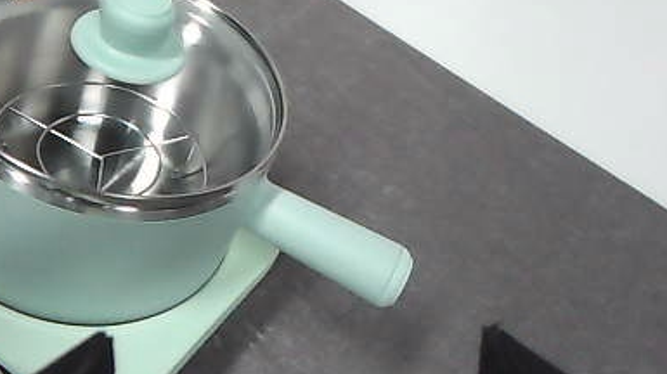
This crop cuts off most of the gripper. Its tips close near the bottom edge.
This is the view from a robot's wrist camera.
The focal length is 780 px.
**Where does the lid at <87, 40> sit relative to the end effector, in its frame, along all three axes? Reply in plain English.**
0.089 meters left, 0.003 meters up and 0.223 meters forward to get there.

**Tell me whether the mint-green cylindrical steamer pot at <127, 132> is left or right of the end effector. Reply in plain English.**
Hmm, left.

**Forward distance along the gripper's axis, fingertips to the mint-green cylindrical steamer pot? Reply in plain English.**
Around 0.276 meters to go.

